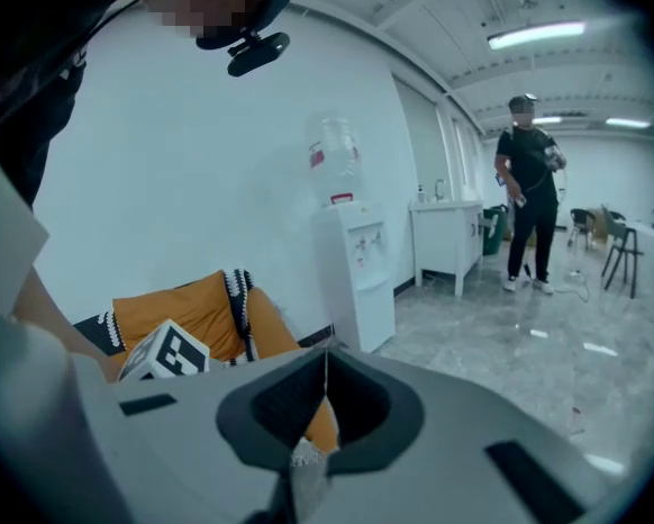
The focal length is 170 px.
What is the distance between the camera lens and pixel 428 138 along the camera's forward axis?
1.71 m

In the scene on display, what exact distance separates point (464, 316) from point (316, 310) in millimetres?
1039

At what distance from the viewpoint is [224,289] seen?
2.128 ft

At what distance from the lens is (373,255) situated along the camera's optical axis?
31.96 inches

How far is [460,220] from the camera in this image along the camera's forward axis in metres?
1.08

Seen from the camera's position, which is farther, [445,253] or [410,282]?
[410,282]

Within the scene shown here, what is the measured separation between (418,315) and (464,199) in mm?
2362

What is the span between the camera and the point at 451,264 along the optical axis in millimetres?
1232

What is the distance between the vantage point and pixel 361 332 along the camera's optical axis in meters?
0.84

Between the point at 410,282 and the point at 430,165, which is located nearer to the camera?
the point at 410,282

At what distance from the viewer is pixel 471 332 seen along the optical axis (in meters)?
0.81

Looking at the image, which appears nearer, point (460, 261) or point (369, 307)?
point (369, 307)

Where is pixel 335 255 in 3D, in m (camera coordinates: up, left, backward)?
(0.030, -0.041, -0.815)

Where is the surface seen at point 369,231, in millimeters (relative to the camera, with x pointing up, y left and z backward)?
(146, -200, -776)

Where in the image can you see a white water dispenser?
(354, 270)

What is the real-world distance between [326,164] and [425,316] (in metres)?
1.16

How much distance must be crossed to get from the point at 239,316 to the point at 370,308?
64.3cm

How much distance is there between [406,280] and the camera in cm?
148.4
